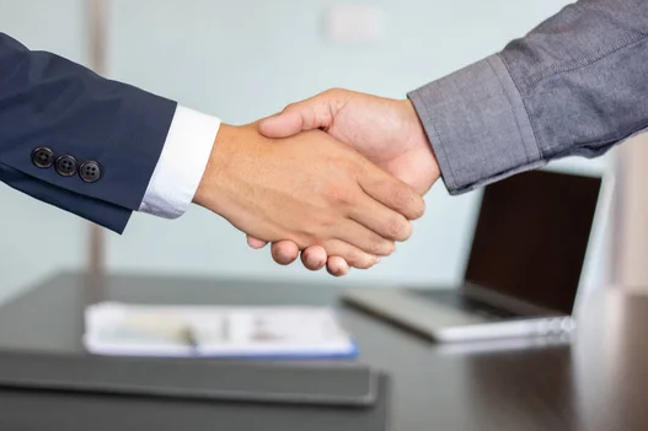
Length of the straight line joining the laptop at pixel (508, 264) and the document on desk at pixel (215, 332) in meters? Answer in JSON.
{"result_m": 0.35}
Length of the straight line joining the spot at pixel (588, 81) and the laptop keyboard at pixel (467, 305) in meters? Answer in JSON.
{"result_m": 0.31}
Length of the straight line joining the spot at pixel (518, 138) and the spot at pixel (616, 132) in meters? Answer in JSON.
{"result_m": 0.09}
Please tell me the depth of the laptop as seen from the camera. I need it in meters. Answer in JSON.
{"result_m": 1.63}
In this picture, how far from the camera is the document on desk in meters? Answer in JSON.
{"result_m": 1.47}
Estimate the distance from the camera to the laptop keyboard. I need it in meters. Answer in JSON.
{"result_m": 1.60}
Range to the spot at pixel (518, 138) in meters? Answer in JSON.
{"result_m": 1.42}
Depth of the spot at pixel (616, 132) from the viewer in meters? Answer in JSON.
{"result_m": 1.42}
